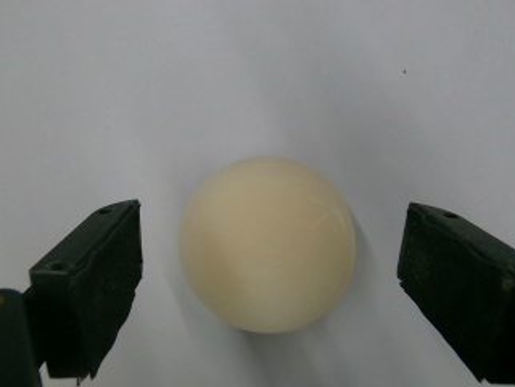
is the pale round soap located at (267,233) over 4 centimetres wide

Yes

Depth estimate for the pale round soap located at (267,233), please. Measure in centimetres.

12.5

